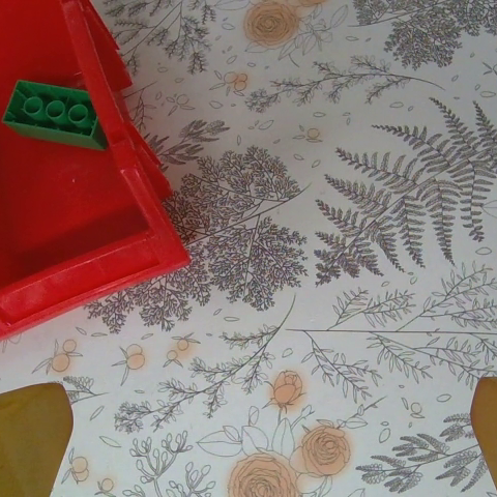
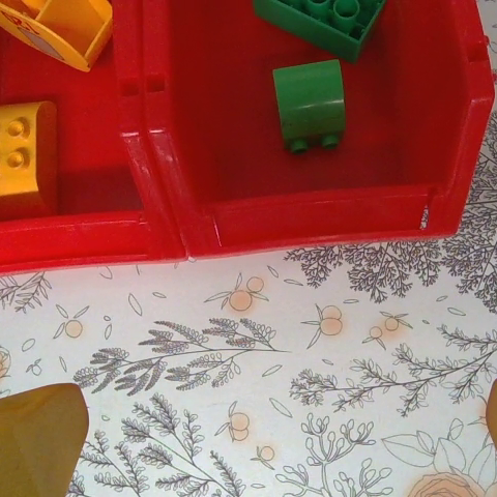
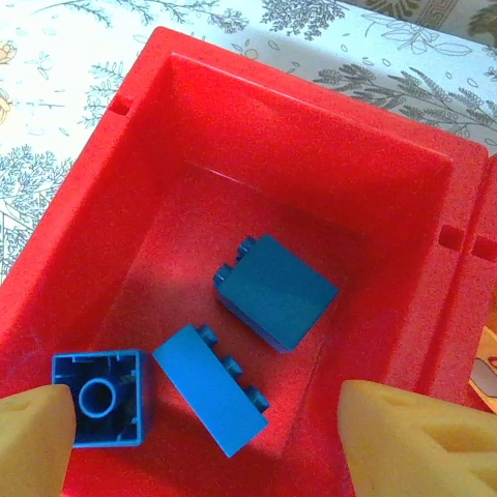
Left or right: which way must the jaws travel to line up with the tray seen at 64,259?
left
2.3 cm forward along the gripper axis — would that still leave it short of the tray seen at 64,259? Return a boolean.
true
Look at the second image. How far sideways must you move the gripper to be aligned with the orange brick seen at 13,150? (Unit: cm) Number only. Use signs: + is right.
-13.6
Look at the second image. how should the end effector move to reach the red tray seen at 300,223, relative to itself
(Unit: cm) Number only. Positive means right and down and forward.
+0.7, -0.8, +9.2
